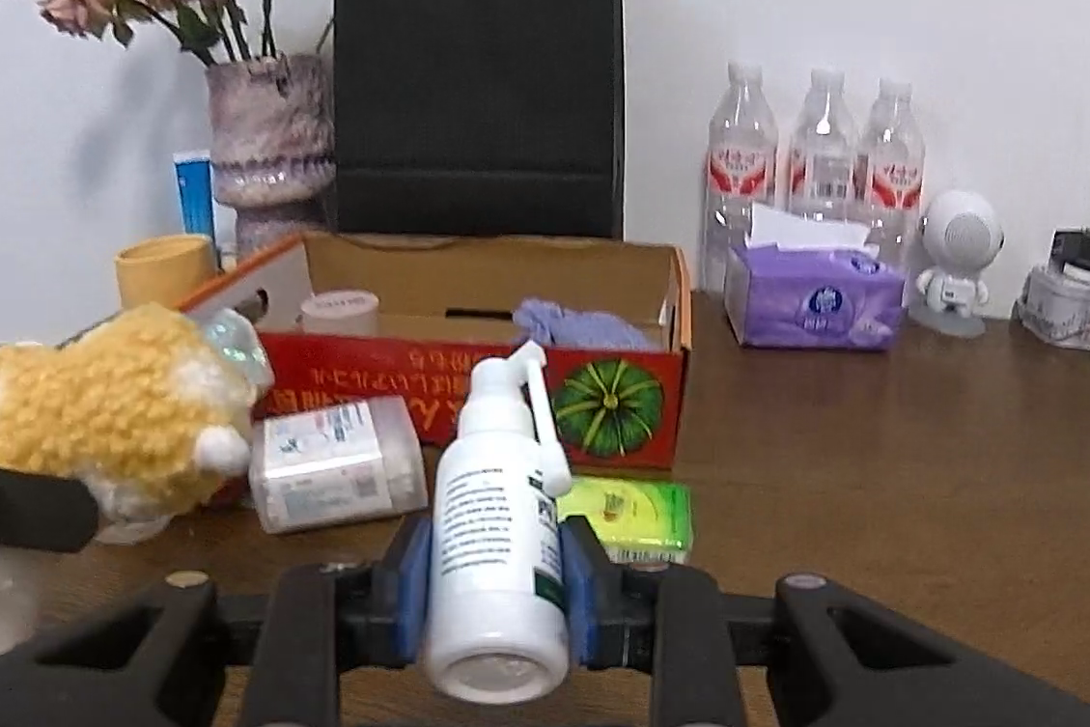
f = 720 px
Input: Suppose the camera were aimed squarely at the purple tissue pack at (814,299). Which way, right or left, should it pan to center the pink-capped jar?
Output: left
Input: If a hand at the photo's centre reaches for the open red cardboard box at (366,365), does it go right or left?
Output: left
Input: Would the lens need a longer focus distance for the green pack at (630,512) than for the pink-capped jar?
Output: no
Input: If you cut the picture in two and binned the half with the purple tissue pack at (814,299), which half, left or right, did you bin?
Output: right
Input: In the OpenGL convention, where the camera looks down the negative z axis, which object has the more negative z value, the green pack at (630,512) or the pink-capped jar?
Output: the pink-capped jar
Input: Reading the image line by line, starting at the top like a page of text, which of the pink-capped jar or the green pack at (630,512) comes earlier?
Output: the pink-capped jar
